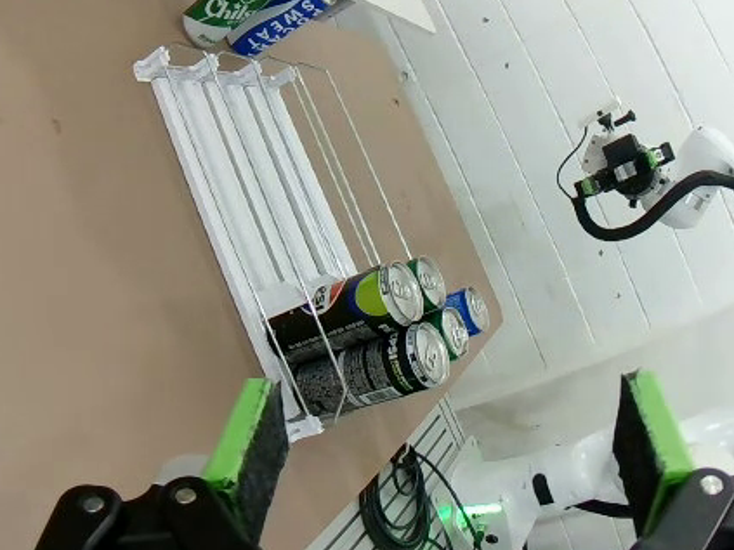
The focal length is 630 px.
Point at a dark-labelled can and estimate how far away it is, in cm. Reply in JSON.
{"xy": [403, 365], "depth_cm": 48.9}
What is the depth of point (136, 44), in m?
0.578
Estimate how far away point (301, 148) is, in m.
0.750
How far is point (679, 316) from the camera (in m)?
1.749
